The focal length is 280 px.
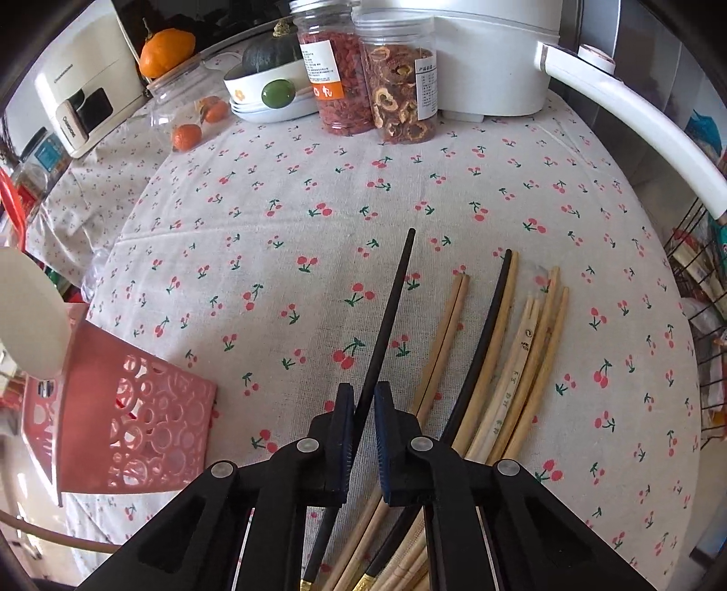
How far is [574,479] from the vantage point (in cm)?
9.8

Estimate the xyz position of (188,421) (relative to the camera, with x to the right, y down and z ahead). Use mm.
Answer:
(-94, 53, 120)

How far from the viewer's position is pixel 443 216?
0.557 feet

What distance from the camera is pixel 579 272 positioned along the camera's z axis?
14.2 centimetres

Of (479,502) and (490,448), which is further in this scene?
(490,448)

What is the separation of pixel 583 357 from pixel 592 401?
1.02 inches

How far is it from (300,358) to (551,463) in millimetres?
145

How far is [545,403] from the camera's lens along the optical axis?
119mm

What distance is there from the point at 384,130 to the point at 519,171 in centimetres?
11.9

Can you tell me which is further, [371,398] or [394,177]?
[394,177]

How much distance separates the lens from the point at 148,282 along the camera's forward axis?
188mm

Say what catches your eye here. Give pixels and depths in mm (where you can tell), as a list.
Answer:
- black chopstick (391, 309): 147 mm
- pink basket (150, 428): 92 mm
- long handle (636, 118)

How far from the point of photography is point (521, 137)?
197mm

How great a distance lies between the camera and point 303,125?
24.0cm

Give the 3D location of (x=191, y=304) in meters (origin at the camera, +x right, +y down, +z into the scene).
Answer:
(-0.124, -0.011, 0.172)

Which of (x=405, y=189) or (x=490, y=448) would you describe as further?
(x=405, y=189)

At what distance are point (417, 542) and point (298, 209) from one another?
215 millimetres

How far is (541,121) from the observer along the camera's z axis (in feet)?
0.672
